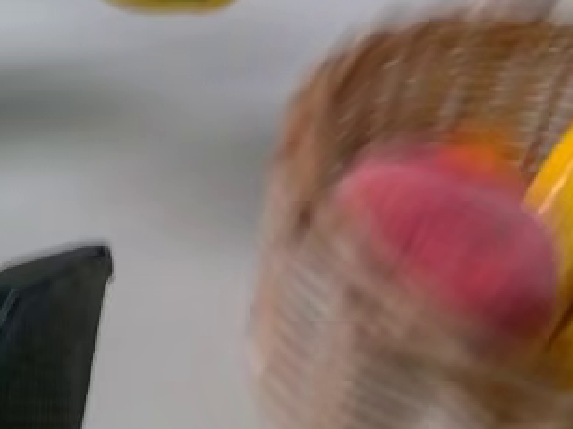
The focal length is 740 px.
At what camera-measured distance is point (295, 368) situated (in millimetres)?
205

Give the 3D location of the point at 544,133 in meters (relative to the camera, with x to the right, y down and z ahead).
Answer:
(0.107, -0.034, 0.305)

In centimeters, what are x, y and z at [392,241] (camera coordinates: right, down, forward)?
(2.9, 0.7, 20.1)

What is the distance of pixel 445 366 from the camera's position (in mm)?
156

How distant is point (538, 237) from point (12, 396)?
177 millimetres

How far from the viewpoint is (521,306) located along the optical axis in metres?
0.197

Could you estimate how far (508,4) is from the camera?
0.285 metres

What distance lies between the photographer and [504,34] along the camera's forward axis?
0.931 feet

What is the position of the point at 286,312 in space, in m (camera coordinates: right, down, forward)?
(0.000, 0.027, 0.203)

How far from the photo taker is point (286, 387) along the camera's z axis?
21.4cm

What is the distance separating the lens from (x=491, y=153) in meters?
0.302

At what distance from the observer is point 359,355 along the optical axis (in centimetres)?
17.6

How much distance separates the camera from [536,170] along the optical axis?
307mm
